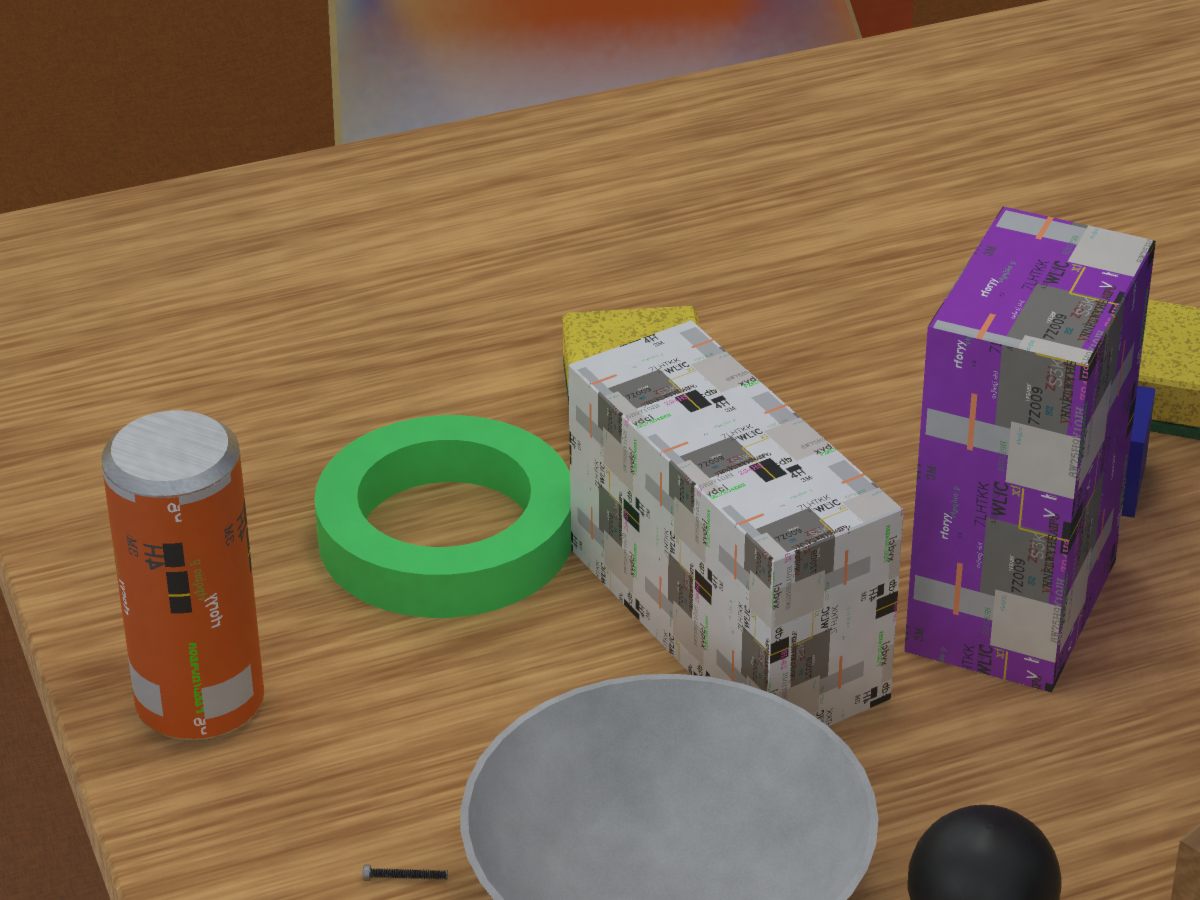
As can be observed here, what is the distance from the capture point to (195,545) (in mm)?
1147

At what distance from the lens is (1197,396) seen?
4.438 ft

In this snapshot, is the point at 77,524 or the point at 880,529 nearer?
the point at 880,529

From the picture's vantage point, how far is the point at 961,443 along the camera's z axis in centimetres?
117.6

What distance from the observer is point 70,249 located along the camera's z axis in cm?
150.1

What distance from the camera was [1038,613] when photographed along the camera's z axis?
3.965ft

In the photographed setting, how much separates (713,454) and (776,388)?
213mm

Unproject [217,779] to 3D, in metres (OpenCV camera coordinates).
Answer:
(-0.153, 0.132, 1.194)

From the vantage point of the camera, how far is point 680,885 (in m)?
1.14

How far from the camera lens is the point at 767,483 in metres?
1.18

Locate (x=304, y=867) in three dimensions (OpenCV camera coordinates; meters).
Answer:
(-0.114, 0.162, 1.154)

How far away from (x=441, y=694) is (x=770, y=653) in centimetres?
14.8

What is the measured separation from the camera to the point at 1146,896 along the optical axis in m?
1.14

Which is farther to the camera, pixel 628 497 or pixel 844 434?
pixel 844 434

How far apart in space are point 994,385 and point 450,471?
29.3cm

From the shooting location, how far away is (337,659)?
4.104ft

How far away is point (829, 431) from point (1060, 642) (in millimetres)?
196

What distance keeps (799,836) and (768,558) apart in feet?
0.35

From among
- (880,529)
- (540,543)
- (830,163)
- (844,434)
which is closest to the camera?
(880,529)

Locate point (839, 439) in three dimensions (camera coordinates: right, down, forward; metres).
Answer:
(0.110, -0.005, 1.370)

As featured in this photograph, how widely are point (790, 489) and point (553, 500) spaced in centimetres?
15.4

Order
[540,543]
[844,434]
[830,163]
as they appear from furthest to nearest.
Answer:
1. [830,163]
2. [844,434]
3. [540,543]
